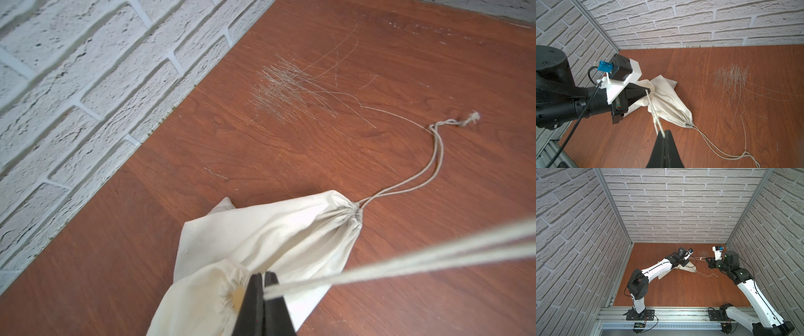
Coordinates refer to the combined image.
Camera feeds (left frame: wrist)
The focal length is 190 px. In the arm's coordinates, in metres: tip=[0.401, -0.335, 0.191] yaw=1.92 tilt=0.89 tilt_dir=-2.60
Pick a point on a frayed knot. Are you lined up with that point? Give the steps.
Frayed knot: at (471, 118)
Where the gripper would land if lowered straight down: (288, 269)
Gap right in the image ~ 0.265 m
Gap up in the image ~ 0.183 m
Image right, in the arm's axes = (cos(yaw), sin(yaw)) = (cos(1.92), sin(1.92)) = (-0.342, 0.940)
Image up, in the arm's axes = (-sin(yaw), cos(yaw)) = (-0.940, -0.342)
Move = gap right * image right + gap up * image up = 0.265 * (-0.342, 0.940) + 0.183 * (-0.940, -0.342) = (-0.263, 0.187) m
New position = tip + move = (0.401, -0.335) + (-0.263, 0.187) = (0.138, -0.148) m
Length of the move = sqrt((-0.263)**2 + 0.187**2) = 0.323 m
Lined up (within 0.02 m)? 0.323 >= 0.02, so no
